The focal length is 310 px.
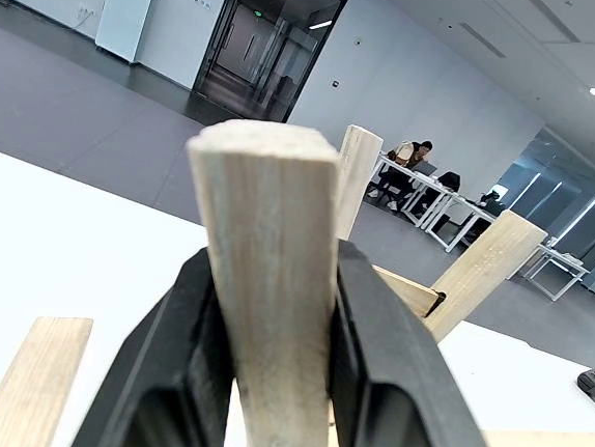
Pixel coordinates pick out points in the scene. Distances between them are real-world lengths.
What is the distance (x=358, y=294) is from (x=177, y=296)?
0.121 ft

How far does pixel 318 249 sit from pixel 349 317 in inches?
0.56

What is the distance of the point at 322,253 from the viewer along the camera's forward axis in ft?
0.193

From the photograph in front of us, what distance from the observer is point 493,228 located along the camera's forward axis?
273 millimetres

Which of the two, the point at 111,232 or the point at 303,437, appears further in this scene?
the point at 111,232

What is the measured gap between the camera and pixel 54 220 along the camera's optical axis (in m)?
0.329

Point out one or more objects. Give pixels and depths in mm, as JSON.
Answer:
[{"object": "pale square wooden leg", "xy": [272, 286], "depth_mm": 61}]

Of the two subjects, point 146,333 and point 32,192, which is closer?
point 146,333

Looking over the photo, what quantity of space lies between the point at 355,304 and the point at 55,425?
210mm

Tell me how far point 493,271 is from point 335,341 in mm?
248

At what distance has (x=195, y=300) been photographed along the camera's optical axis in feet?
0.206

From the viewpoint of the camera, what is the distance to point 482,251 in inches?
10.60

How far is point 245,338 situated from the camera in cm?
6.6

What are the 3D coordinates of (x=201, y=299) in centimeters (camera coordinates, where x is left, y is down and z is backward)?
(1.9, 1.5, -6.3)

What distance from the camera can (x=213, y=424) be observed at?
60mm

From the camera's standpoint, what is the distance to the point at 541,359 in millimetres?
639

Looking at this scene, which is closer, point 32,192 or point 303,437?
point 303,437

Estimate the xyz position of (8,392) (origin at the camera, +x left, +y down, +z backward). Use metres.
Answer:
(0.168, 0.099, -0.176)
